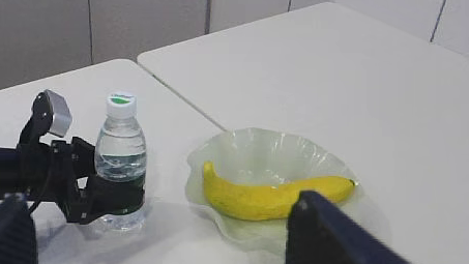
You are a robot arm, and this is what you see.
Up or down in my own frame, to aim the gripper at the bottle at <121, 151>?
Down

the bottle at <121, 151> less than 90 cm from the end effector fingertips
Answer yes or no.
Yes

